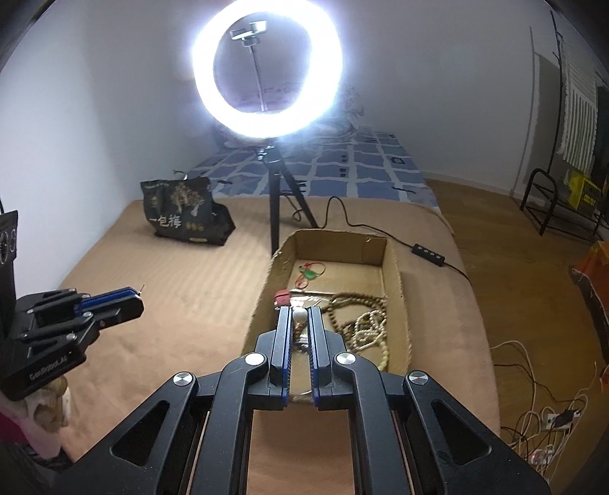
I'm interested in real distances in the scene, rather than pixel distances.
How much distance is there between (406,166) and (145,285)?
0.951 meters

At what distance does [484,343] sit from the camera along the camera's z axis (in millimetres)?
261

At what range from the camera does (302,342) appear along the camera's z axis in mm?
259

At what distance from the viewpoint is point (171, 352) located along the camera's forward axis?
0.948 ft

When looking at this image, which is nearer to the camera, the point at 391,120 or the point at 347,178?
the point at 347,178

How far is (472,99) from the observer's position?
0.990m

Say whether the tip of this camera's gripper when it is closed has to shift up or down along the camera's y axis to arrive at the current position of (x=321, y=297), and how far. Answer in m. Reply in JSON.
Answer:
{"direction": "down", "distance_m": 0.031}

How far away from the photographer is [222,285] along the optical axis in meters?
0.392

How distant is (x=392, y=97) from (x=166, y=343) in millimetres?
1646

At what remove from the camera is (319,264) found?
0.406m

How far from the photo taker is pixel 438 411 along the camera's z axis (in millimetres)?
51

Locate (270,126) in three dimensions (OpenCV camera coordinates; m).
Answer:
(-0.046, -0.202, 0.335)

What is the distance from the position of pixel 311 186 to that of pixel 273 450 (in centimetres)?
66.6

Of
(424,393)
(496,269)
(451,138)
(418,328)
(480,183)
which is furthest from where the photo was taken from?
(480,183)

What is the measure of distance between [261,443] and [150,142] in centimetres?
98.5

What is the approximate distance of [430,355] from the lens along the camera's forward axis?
263mm

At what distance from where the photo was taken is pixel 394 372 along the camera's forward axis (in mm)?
223

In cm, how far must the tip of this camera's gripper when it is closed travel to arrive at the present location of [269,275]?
19.4

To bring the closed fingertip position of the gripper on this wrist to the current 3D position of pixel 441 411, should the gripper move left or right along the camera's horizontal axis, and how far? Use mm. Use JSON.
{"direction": "right", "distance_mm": 43}

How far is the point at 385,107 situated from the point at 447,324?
1449 millimetres

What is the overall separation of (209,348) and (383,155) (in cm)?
98.9

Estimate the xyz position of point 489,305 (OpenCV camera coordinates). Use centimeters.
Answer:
(71.6, 19.8, 65.3)

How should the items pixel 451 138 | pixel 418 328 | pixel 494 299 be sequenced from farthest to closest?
pixel 451 138 → pixel 494 299 → pixel 418 328

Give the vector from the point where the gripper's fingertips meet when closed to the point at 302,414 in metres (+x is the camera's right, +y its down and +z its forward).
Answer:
(0.002, 0.150, 0.096)

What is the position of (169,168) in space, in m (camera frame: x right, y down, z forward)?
(-0.558, -0.367, 0.853)

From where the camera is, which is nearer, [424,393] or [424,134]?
[424,393]
